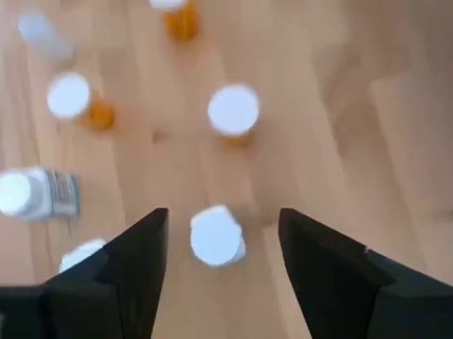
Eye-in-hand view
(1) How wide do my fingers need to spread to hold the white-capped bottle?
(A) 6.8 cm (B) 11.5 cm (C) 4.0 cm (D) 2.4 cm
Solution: C
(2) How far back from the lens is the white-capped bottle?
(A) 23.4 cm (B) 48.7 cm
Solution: A
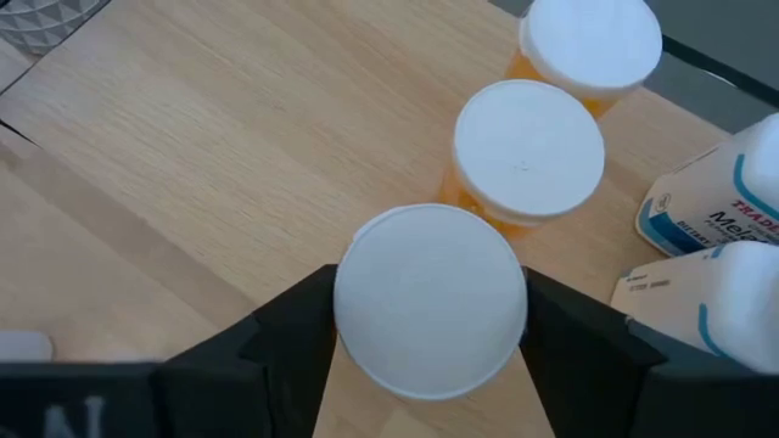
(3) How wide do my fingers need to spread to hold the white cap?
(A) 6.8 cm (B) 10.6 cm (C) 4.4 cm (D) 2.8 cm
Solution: C
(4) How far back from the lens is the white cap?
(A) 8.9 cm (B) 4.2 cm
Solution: A
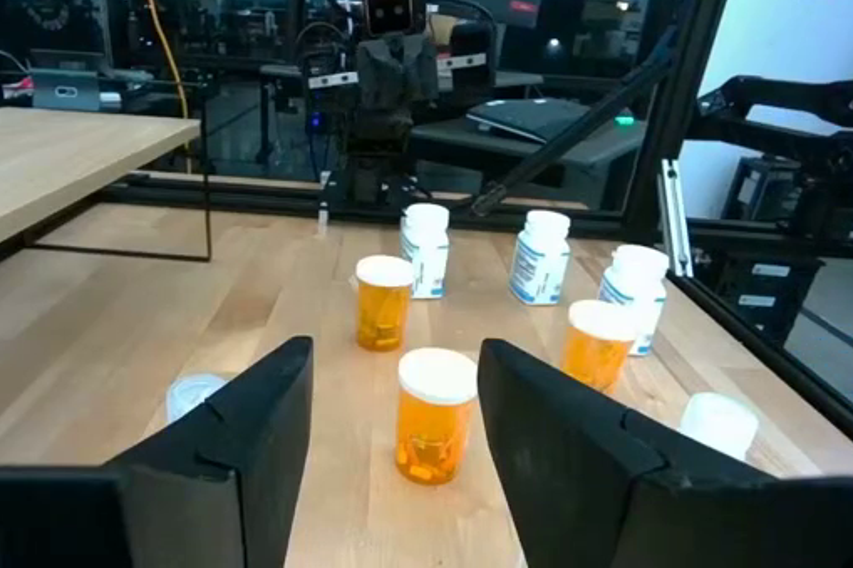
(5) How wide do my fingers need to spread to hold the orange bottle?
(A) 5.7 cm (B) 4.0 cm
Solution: B
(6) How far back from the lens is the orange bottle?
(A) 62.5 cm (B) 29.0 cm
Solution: B
